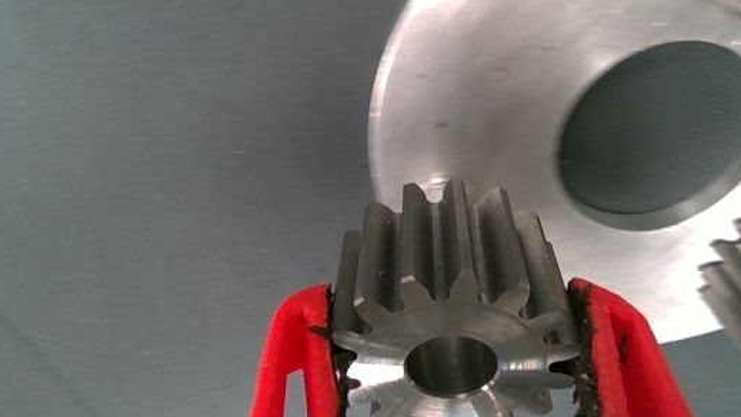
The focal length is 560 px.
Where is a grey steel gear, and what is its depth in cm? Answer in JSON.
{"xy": [453, 322], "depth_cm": 8.3}
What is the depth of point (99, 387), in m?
0.183
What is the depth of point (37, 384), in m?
0.182
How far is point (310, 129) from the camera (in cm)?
13.7
